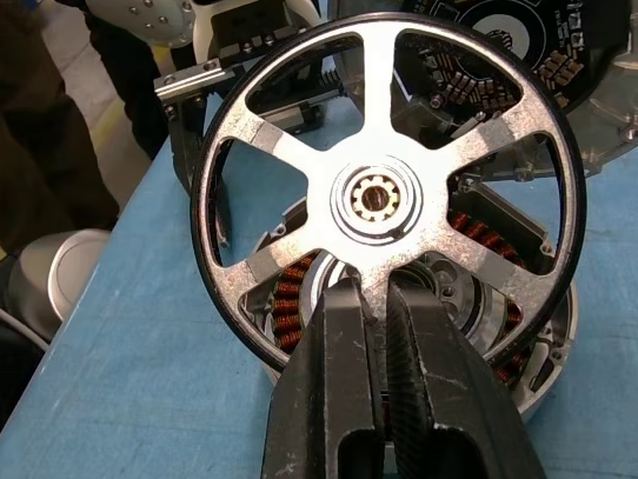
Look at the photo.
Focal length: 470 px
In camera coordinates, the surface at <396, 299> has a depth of 3 inches.
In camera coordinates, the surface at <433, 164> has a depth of 4 inches.
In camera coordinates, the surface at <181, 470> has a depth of 6 inches.
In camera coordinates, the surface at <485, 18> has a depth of 4 inches.
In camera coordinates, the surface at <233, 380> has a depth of 6 inches.
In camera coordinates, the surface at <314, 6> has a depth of 9 inches.
